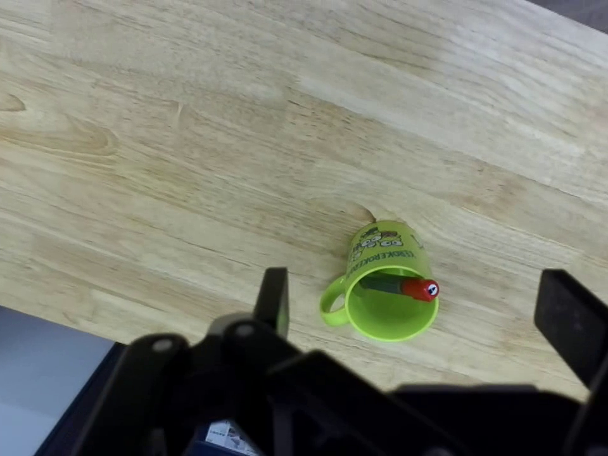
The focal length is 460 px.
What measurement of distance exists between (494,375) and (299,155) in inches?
14.32

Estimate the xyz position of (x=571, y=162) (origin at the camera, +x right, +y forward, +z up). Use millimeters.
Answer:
(260, 440, 64)

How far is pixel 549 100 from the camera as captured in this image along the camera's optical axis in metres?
0.42

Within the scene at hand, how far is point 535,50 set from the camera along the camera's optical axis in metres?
0.40

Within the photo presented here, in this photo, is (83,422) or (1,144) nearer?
(1,144)

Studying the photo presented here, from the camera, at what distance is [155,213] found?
52.2 centimetres

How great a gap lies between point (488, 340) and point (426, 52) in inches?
13.26

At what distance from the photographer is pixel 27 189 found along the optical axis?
20.76 inches

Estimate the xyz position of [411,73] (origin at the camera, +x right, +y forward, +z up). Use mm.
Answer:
(99, 424, 142)

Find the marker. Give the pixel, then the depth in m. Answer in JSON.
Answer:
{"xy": [417, 289], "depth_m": 0.398}

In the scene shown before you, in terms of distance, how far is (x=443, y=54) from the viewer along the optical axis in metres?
0.41

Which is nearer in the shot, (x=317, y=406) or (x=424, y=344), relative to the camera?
(x=317, y=406)

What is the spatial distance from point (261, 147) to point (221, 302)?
203 mm

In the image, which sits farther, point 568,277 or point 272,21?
point 272,21

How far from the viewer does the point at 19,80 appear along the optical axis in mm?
473

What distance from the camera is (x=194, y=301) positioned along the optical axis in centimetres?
57.0

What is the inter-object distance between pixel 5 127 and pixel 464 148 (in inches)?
18.44

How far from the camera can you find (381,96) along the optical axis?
0.44 m
